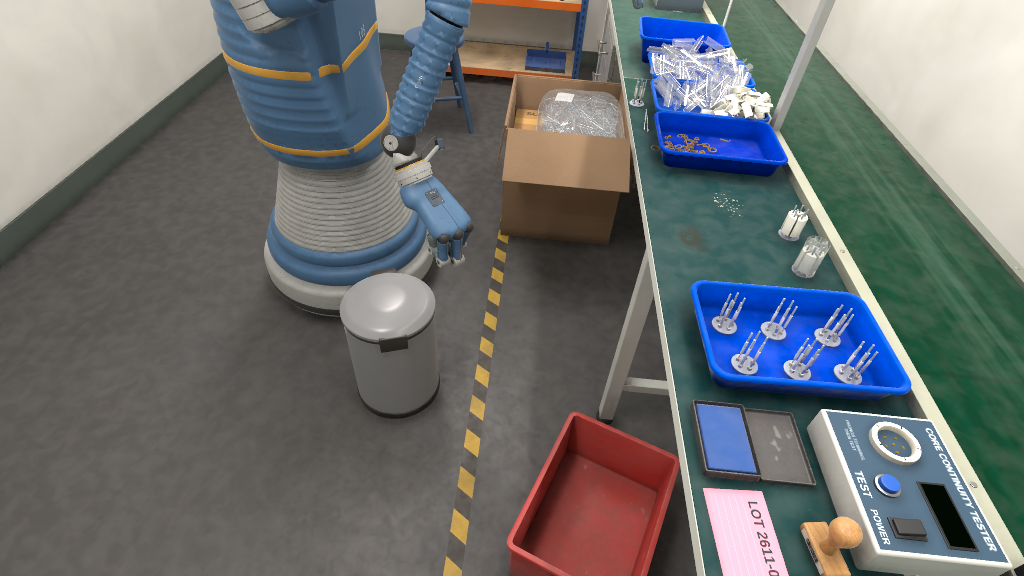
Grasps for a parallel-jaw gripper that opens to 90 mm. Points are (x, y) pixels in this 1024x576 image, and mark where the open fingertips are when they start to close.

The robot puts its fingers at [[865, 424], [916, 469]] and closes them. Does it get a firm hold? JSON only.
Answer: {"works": true}

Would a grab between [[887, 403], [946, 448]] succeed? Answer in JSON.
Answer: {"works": false, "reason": "misses"}

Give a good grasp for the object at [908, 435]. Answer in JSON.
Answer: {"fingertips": [[864, 421], [923, 469]]}

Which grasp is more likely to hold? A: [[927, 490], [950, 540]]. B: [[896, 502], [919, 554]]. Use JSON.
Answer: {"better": "B", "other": "misses"}

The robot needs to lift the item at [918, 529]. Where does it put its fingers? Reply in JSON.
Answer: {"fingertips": [[901, 511], [917, 547]]}

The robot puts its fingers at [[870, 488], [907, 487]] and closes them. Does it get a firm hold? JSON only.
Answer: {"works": true}

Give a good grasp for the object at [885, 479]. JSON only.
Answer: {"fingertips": [[868, 487], [906, 485]]}

